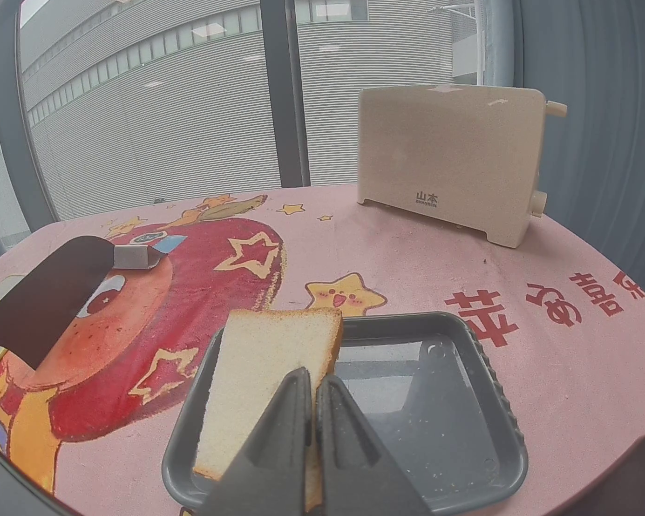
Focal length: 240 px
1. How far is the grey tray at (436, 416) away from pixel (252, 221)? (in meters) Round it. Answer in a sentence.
The estimated distance from pixel (252, 221) to the grey tray at (436, 416) is 0.29 metres.
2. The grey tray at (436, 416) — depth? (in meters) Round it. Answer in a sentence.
From where the picture was taken, the grey tray at (436, 416) is about 0.10 metres away.
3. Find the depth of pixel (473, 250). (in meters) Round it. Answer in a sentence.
Pixel (473, 250) lies at roughly 0.22 metres from the camera.
